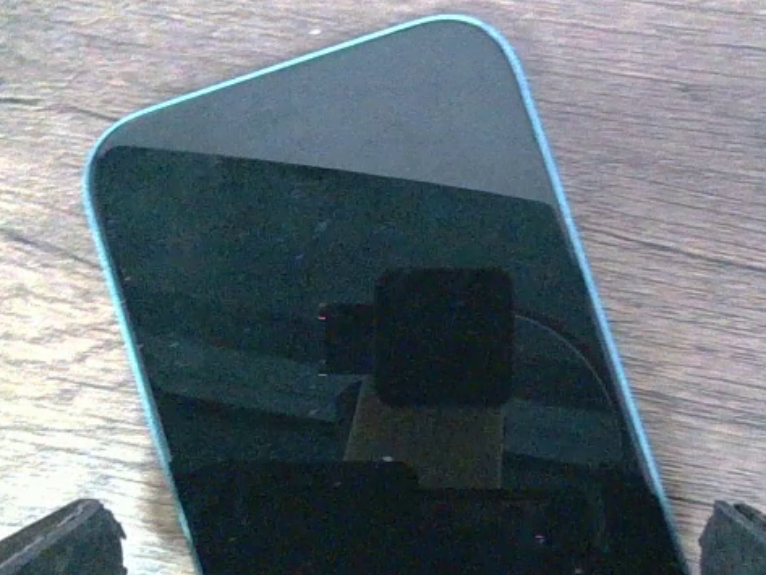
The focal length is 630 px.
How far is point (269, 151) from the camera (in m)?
0.100
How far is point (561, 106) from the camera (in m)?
0.105
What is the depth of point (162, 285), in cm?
10.1
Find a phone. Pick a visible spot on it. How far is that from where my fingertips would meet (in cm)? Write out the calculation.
Where the fingertips would meet: at (410, 540), depth ~ 9.5 cm
Phone: at (400, 441), depth ~ 9.9 cm
Forward = object depth - fingertip depth = 9.9 - 9.5 = 0.4 cm
Right of the fingertips ~ -0.1 cm
Down from the fingertips ~ -1.4 cm
Total distance = sqrt(forward**2 + right**2 + down**2) = sqrt(0.4**2 + (-0.1)**2 + (-1.4)**2) = 1.5 cm
